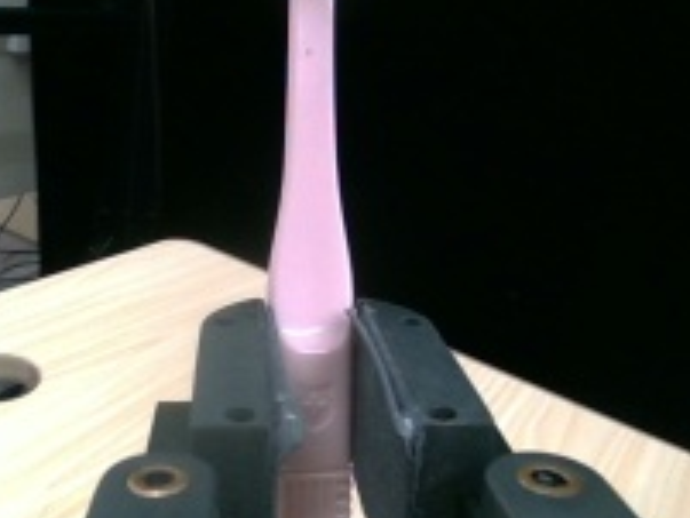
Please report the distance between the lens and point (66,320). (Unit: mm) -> 459 millimeters
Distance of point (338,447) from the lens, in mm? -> 92 millimeters
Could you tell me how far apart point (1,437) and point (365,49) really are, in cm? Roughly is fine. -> 96 centimeters
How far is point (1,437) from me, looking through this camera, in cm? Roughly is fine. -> 34 centimeters
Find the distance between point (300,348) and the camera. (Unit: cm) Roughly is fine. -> 9 centimeters
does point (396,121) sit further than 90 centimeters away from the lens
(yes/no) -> yes
